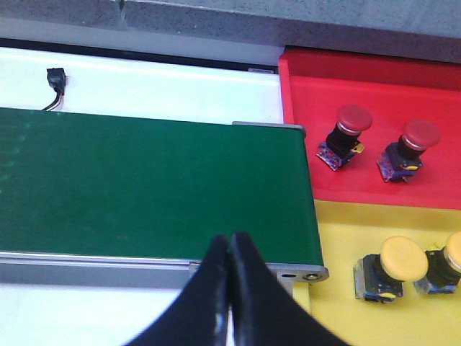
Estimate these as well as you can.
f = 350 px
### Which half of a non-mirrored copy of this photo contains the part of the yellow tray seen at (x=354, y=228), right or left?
right

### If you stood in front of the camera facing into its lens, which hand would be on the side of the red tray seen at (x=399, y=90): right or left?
left

